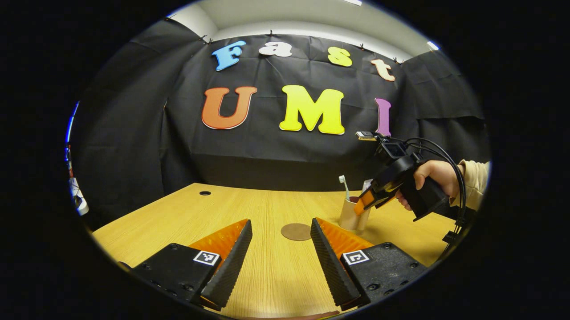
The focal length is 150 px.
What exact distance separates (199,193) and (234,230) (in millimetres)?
520

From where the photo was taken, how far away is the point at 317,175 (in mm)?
734

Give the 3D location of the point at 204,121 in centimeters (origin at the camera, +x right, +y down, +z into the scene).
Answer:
(-40.8, -24.3, 63.1)

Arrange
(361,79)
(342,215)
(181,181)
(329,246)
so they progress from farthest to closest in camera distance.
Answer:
(361,79)
(181,181)
(342,215)
(329,246)

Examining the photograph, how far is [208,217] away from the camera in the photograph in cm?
35.2

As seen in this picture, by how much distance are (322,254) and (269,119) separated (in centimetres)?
69.1

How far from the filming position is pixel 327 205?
0.55 m

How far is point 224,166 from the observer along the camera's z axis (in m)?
0.66

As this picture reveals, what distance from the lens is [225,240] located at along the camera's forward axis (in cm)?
9.9

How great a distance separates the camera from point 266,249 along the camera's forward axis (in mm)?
256

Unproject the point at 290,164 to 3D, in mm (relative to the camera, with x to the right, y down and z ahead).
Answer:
(36, 8, 703)

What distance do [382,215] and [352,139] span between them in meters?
0.50

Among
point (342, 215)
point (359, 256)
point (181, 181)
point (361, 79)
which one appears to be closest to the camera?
point (359, 256)

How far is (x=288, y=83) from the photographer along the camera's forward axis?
68.7 cm

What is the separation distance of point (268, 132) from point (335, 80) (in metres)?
0.58

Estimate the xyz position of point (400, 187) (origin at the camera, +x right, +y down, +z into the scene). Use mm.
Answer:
(275, 66, 246)

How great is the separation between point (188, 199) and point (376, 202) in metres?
0.61

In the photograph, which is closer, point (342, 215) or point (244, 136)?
point (342, 215)

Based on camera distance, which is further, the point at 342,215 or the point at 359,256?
the point at 342,215

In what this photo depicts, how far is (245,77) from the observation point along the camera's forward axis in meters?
0.66

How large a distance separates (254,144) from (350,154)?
52.3 centimetres

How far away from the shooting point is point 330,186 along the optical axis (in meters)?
0.75
